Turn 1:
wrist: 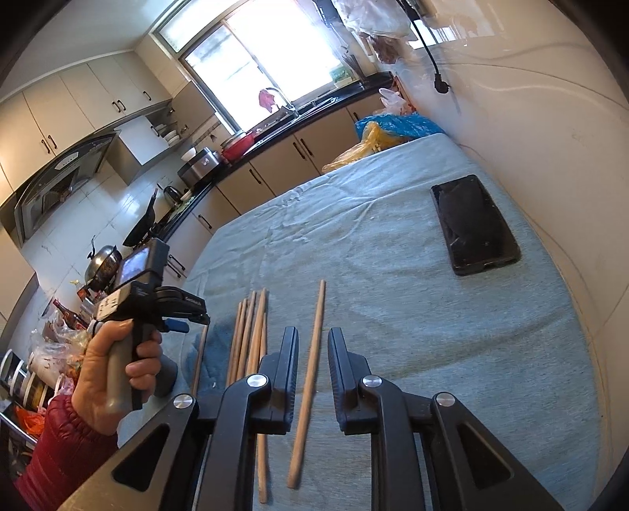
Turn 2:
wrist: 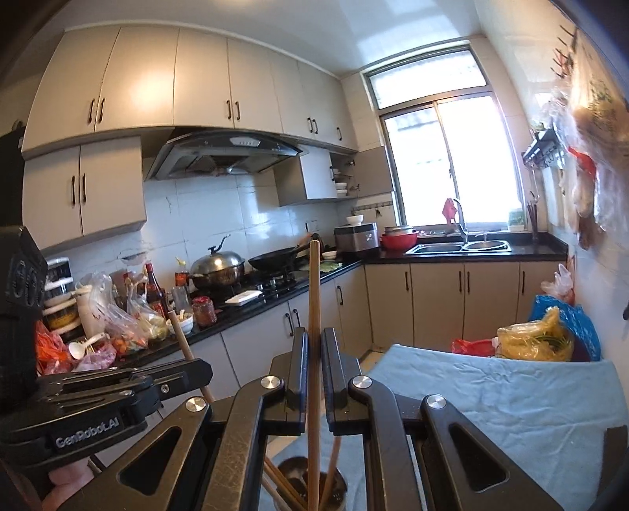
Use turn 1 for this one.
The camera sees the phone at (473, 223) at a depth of 22.2 cm.
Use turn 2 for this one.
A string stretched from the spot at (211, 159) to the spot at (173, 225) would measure 44.5 cm.
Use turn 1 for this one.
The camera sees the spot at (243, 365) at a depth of 27.2 cm.
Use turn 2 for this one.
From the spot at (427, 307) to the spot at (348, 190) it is 133.1 cm.
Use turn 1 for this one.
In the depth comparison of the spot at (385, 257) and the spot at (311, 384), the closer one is the spot at (311, 384).
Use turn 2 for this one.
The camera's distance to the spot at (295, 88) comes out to 142.3 cm.
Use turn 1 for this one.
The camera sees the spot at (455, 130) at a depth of 53.6 cm.
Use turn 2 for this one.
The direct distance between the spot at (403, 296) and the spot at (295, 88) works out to 172.9 cm.
